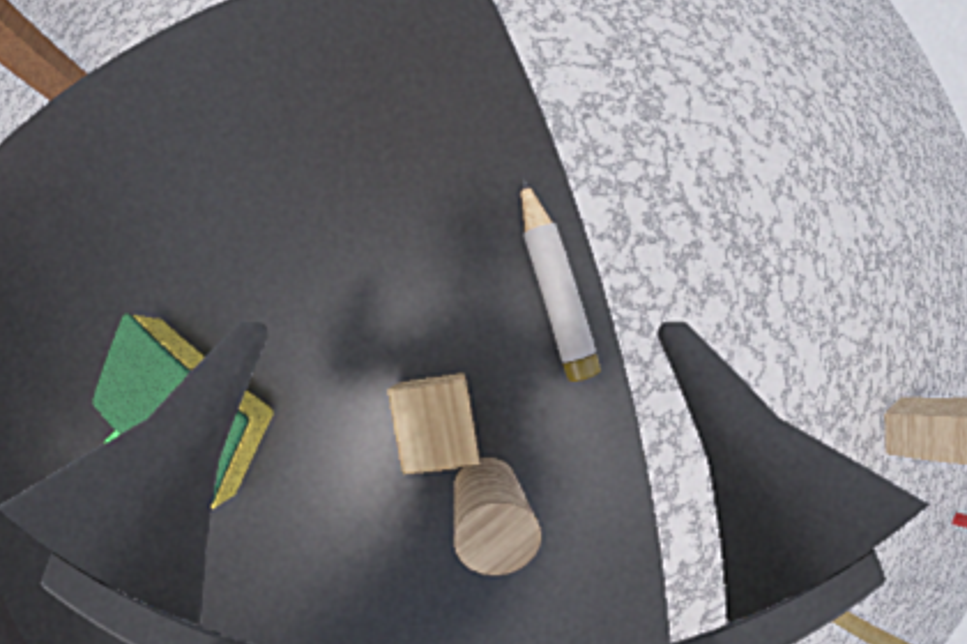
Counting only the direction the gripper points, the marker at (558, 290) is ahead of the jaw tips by 7.7 cm.
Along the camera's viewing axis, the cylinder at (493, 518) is 11.2 cm out.
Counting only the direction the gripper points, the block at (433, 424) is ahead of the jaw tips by 2.9 cm.
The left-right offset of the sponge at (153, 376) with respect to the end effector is 14.1 cm left.
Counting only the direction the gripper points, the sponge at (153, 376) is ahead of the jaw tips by 3.4 cm.
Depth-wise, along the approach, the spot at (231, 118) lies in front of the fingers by 15.8 cm.
